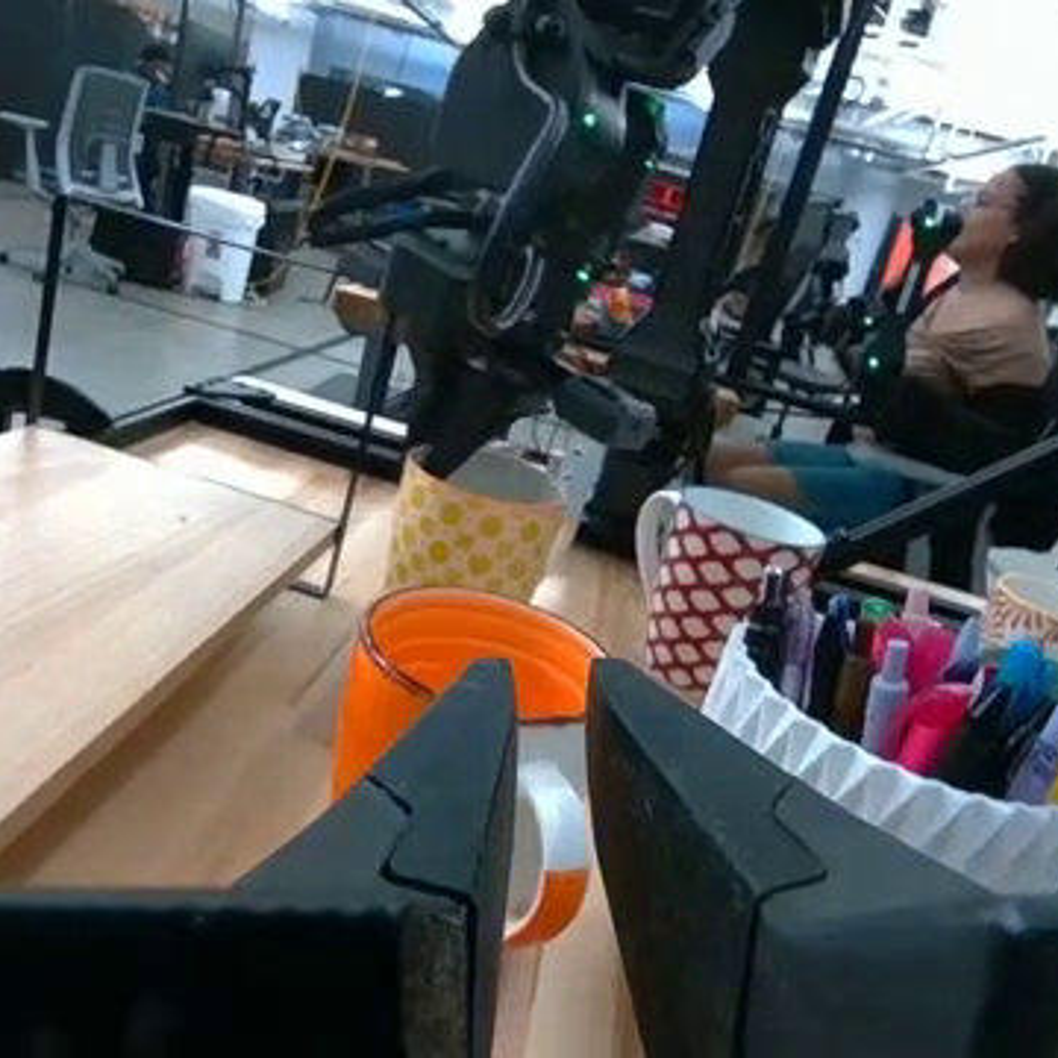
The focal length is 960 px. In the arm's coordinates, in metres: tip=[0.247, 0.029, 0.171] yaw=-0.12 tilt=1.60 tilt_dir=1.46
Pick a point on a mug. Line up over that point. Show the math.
Mug: pixel (477, 527)
Going straight down, the gripper lands: below the image
Error right in the image ≈ 0.013 m
Error up in the image ≈ 0.369 m
Image right, in the arm's axes = (cos(yaw), sin(yaw)) = (cos(-0.12), sin(-0.12)) = (0.993, -0.120)
Image up, in the arm's axes = (-sin(yaw), cos(yaw)) = (0.120, 0.993)
Move = error right · image right + error up · image up = 0.013 · (0.993, -0.120) + 0.369 · (0.120, 0.993) = (0.057, 0.365) m
Target = tip + move = (0.247, 0.029) + (0.057, 0.365) = (0.304, 0.394) m
Length of the move = √(0.057² + 0.365²) = 0.369 m
Lined up to begin with (within 0.02 m)? 0.369 ≥ 0.02, so no
